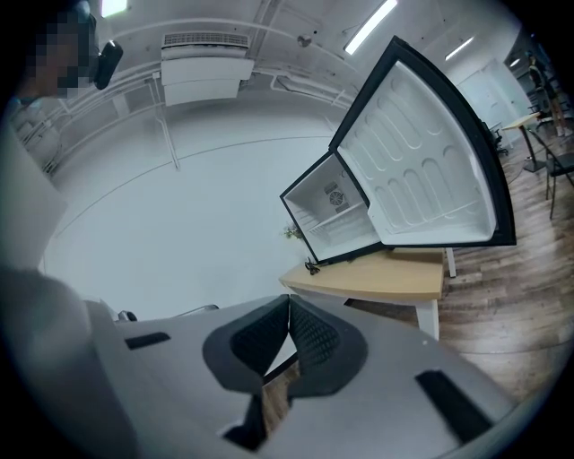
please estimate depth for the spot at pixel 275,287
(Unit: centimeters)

~110.6 centimeters.

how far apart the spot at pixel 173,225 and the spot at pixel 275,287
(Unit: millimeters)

~995 millimeters.

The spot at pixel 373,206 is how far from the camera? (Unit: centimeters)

~40.8 centimeters.

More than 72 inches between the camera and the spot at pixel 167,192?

No.

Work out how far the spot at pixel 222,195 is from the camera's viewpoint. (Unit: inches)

~43.6 inches.

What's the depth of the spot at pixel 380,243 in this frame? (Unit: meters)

~0.507 meters.

